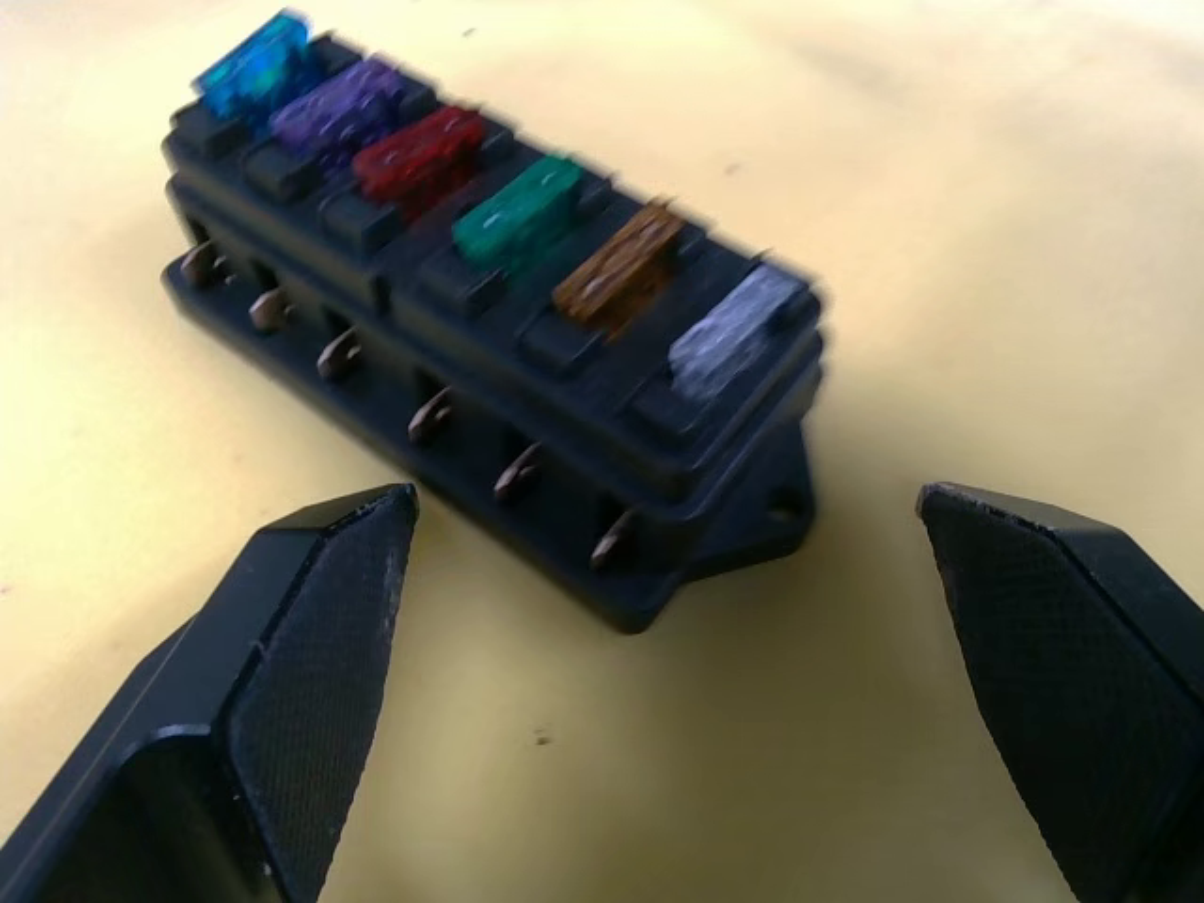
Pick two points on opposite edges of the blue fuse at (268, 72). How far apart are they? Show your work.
True size ≈ 1.9 cm
Endpoints: (215, 115), (308, 41)
Size in pixels = √((308 − 215)² + (115 − 41)²) = 119 px
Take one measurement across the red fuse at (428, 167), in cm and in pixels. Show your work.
True size ≈ 1.1 cm
Endpoints: (408, 128), (443, 196)
Size in pixels = √((443 − 408)² + (196 − 128)²) = 76 px
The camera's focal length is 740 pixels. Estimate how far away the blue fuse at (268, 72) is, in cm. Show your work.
Depth = focal length × true size / size in pixels = 740 × 1.9 / 119 = 11.8 cm
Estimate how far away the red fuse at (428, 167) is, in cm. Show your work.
Depth = focal length × true size / size in pixels = 740 × 1.1 / 76 = 10.7 cm
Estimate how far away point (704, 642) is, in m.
0.099
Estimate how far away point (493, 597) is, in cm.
10.3
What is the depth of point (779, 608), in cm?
10.1
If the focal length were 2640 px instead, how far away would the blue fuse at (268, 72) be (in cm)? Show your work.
Depth = focal length × true size / size in pixels = 2640 × 1.9 / 119 = 42.2 cm
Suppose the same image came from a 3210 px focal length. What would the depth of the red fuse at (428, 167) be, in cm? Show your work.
Depth = focal length × true size / size in pixels = 3210 × 1.1 / 76 = 46.5 cm
